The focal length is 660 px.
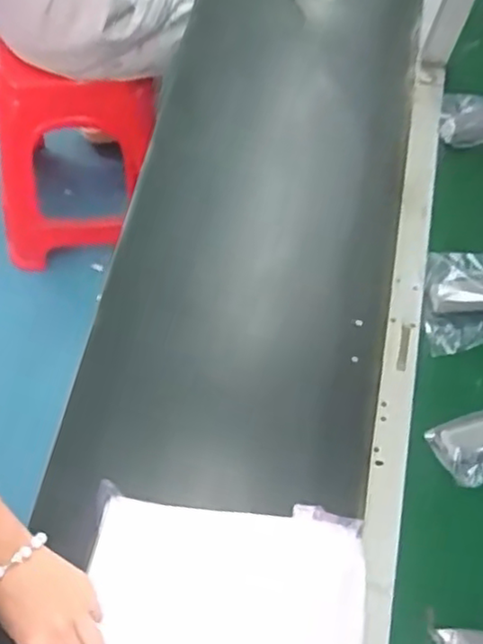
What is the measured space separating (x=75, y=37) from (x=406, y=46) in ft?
1.66

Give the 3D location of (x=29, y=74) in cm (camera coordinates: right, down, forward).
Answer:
(-37.1, -41.9, 119.4)

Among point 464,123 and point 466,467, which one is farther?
point 464,123

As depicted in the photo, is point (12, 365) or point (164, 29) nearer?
point (164, 29)

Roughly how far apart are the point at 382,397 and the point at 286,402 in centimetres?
20.0

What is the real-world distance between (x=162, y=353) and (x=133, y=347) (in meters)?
0.04

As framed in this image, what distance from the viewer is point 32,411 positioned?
68.63 inches

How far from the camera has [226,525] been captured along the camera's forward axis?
582mm

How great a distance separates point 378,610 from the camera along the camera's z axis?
55.6cm

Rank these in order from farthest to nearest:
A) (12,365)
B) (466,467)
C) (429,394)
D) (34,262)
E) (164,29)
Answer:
(12,365), (34,262), (164,29), (429,394), (466,467)

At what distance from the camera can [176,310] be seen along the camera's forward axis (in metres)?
0.85

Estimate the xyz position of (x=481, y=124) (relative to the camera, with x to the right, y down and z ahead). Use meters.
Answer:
(0.272, -0.218, 0.852)

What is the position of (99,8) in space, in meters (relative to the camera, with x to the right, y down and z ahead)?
(-0.225, -0.473, 1.096)

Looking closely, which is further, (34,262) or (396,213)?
(34,262)

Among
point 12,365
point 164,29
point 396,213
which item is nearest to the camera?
point 396,213

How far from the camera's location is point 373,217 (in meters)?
0.81

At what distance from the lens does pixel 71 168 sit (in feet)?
5.55

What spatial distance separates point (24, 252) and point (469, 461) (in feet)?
3.87

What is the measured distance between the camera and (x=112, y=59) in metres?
1.18

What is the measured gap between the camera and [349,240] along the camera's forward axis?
0.80 m

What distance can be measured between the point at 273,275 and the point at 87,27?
0.57 meters

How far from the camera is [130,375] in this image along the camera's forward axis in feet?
2.88

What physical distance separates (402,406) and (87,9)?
0.81 metres
